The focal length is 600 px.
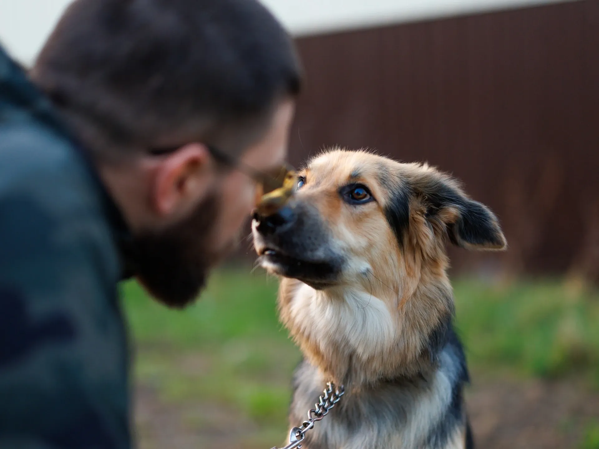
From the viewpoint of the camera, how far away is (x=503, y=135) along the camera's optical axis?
743cm

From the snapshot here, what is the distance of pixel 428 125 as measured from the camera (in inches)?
311

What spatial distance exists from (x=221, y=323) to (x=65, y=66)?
5.21 metres

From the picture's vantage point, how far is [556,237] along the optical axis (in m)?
7.15

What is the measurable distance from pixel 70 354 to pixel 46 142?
0.40 metres

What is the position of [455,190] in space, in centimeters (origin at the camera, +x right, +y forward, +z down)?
(70, 268, -15)

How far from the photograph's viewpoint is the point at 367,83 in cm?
816

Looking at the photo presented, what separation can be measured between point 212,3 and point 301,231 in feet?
3.71

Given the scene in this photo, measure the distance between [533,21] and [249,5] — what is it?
6.67 m

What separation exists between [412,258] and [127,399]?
1688 mm

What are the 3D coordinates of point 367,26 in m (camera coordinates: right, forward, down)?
(0.92, 8.06, -2.68)

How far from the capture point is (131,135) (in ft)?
4.22

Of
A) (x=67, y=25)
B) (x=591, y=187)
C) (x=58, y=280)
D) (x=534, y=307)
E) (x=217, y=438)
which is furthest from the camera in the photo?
(x=591, y=187)

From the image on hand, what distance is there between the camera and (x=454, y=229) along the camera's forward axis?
2.58m

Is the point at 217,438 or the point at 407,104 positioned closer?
the point at 217,438

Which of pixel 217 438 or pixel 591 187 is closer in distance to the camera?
pixel 217 438

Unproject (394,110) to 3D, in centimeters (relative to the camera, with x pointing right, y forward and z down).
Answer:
(128, 805, -154)

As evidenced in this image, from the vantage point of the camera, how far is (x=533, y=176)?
7289mm

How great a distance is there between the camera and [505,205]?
23.9ft

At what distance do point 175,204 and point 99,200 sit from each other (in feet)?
0.63

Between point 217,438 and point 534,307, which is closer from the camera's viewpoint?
point 217,438

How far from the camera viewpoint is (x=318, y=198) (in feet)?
8.21

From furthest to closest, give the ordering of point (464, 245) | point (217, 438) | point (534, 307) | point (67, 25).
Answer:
point (534, 307) → point (217, 438) → point (464, 245) → point (67, 25)
